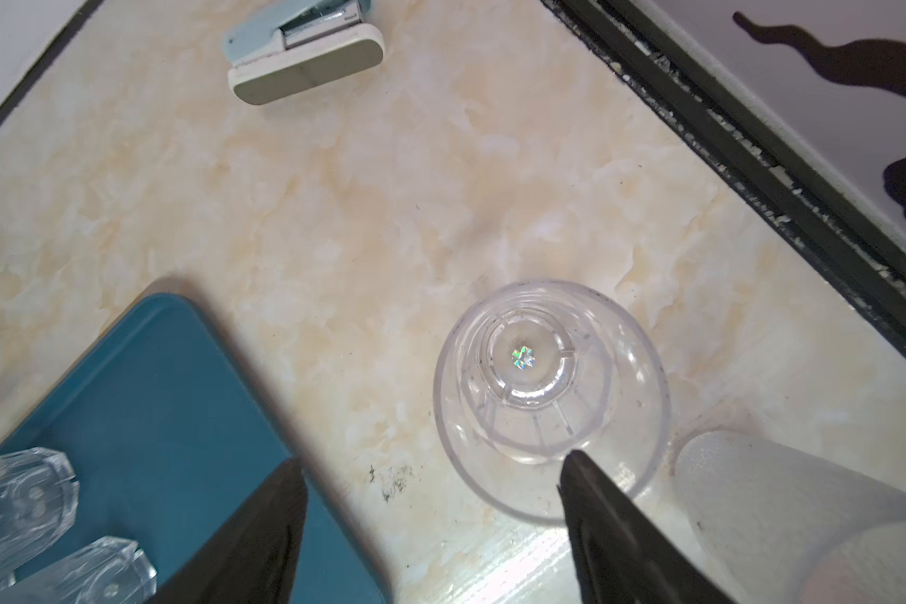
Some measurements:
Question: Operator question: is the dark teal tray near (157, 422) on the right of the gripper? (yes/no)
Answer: No.

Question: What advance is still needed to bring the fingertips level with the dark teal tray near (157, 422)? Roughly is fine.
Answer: Along the tool axis, the dark teal tray near (157, 422) sits beyond the tool tip by 0.12 meters.

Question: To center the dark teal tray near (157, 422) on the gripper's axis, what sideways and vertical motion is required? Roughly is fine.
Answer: In the gripper's frame, pointing the fingers straight at the dark teal tray near (157, 422) calls for a shift of 0.20 meters to the left and 0.12 meters down.

